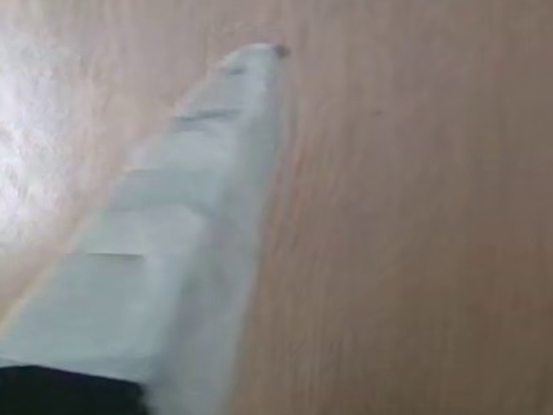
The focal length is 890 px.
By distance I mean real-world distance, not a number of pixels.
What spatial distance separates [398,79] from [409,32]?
2.6 centimetres

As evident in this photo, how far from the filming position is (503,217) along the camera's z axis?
443mm

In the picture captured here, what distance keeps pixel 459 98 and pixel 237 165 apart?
35.2 centimetres

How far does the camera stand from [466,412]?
498 millimetres

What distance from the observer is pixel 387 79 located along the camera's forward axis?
0.466m

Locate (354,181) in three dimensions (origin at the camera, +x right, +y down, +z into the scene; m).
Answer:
(0.046, -0.015, 0.502)

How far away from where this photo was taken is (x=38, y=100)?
682 millimetres

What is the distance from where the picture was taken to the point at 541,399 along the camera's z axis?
1.512 ft

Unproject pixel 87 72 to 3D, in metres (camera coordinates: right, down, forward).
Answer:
(-0.122, -0.092, 0.634)

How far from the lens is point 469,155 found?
1.460 ft

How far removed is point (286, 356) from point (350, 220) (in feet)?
0.384

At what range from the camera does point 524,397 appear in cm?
46.8

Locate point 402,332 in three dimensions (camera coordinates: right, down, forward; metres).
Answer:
(0.074, 0.071, 0.512)

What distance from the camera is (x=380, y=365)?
531 millimetres

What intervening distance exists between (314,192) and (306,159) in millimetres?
20

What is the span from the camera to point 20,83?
690 mm
